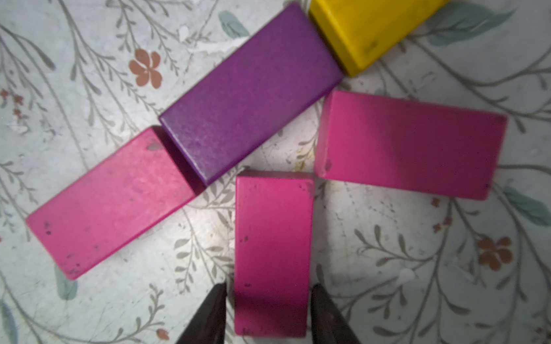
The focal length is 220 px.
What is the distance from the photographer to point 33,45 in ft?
0.280

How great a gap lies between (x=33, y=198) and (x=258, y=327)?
110 mm

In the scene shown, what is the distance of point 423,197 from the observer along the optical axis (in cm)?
9.5

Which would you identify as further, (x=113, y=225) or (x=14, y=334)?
(x=14, y=334)

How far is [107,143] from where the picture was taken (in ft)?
0.299

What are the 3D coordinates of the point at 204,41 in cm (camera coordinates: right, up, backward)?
(-2.8, 4.8, -8.6)

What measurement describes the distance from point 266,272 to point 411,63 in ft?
0.307

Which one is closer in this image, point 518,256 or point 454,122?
point 454,122

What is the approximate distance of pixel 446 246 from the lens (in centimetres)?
9.8

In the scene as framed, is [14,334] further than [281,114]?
Yes

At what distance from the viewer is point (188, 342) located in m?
0.064

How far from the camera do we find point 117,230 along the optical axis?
0.265ft

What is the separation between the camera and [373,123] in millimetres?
77

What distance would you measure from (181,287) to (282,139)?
0.077 m

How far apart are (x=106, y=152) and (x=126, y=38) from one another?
0.044 m

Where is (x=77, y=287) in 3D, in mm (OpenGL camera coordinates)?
(-92, -50, -100)

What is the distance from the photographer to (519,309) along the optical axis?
10.2 cm

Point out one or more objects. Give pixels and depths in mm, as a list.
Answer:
- purple block (251, 91): 75 mm
- yellow block (383, 15): 71 mm
- magenta block (112, 203): 79 mm
